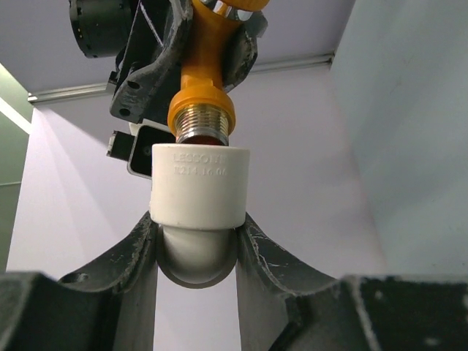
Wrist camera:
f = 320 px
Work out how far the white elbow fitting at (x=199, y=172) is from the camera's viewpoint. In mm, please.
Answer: 108 mm, roughly.
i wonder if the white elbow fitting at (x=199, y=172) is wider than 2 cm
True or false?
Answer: true
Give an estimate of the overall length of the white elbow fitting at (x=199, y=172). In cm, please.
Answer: Probably 5.4 cm.
